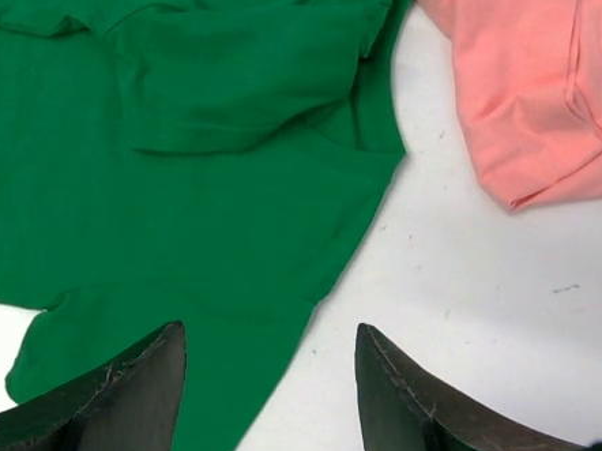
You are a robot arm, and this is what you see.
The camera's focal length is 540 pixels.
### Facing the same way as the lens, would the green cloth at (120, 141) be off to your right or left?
Left

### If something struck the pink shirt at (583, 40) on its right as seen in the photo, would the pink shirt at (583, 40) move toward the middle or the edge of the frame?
The middle

